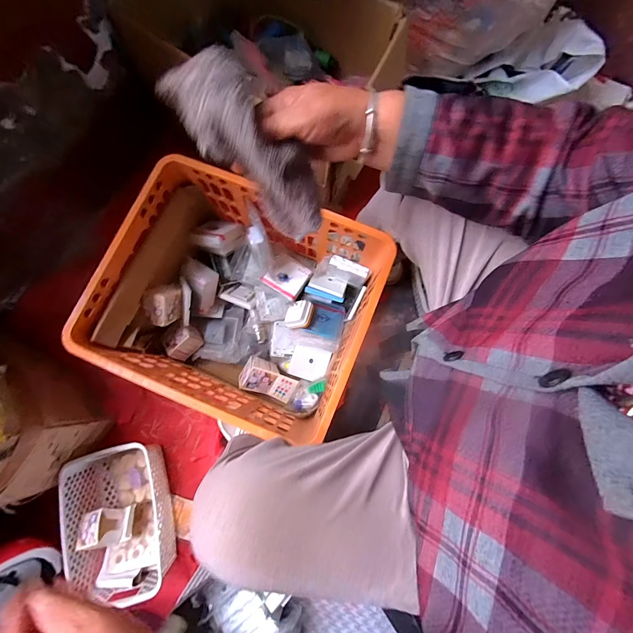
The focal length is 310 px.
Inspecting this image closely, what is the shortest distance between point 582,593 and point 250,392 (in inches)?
24.66

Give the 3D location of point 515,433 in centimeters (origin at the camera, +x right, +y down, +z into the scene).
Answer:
(12.5, 7.4, 19.8)

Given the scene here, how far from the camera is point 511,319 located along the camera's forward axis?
0.774ft

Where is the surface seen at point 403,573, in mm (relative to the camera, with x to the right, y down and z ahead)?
(88, 260, 318)

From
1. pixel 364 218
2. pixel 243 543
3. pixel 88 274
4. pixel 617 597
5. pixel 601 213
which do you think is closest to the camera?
pixel 617 597

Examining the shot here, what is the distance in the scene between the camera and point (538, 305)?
0.738ft

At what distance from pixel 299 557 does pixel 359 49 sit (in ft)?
3.77

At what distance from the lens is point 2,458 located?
1.685ft

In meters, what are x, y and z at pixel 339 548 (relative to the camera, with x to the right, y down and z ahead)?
(0.023, 0.230, 0.311)

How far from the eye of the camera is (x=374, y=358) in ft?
2.63

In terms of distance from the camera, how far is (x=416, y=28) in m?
0.70

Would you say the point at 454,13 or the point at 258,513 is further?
the point at 454,13

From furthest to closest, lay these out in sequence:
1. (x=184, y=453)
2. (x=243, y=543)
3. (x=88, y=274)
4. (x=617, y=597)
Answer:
(x=88, y=274) > (x=184, y=453) > (x=243, y=543) > (x=617, y=597)

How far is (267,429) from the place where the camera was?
0.50 m

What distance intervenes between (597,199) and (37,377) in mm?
864

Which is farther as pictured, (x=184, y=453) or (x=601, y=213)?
(x=184, y=453)

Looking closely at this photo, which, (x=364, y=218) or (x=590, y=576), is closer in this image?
(x=590, y=576)

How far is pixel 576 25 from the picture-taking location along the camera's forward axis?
746 millimetres

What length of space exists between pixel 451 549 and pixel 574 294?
18.9 cm

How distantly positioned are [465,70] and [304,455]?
990 millimetres

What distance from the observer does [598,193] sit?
0.25 metres

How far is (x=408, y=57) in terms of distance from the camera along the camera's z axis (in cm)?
78.2

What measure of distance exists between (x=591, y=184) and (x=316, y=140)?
23.1 cm
